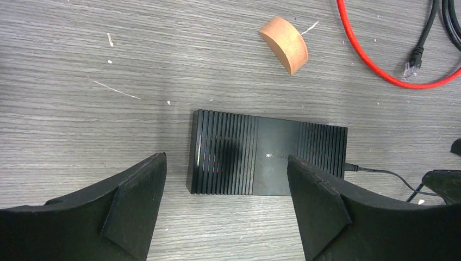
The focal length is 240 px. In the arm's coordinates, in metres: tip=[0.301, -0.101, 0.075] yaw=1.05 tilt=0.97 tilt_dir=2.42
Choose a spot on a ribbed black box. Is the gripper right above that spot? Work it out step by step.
Ribbed black box: at (242, 144)
Where the gripper would land: (214, 157)
Offset right in the image ≈ 0.023 m
Offset up in the image ≈ 0.011 m
Image right, in the arm's axes = (cos(yaw), sin(yaw)) = (cos(1.05), sin(1.05)) = (0.498, 0.867)
Image up, in the arm's axes = (-sin(yaw), cos(yaw)) = (-0.867, 0.498)
Move = offset right × image right + offset up × image up = 0.023 × (0.498, 0.867) + 0.011 × (-0.867, 0.498) = (0.002, 0.025) m
Goal = tip + move = (0.301, -0.101) + (0.002, 0.025) = (0.303, -0.076) m
Length of the move = √(0.002² + 0.025²) = 0.025 m
Lined up (within 0.02 m)? 0.025 ≥ 0.02, so no
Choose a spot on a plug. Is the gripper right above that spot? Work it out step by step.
Plug: at (413, 63)
Where the gripper would land: (214, 157)
Offset right in the image ≈ 0.224 m
Offset up in the image ≈ 0.100 m
Image right, in the arm's axes = (cos(yaw), sin(yaw)) = (cos(1.05), sin(1.05)) = (0.498, 0.867)
Image up, in the arm's axes = (-sin(yaw), cos(yaw)) = (-0.867, 0.498)
Move = offset right × image right + offset up × image up = 0.224 × (0.498, 0.867) + 0.100 × (-0.867, 0.498) = (0.025, 0.244) m
Goal = tip + move = (0.301, -0.101) + (0.025, 0.244) = (0.326, 0.143) m
Length of the move = √(0.025² + 0.244²) = 0.245 m
Lined up (within 0.02 m)? 0.245 ≥ 0.02, so no
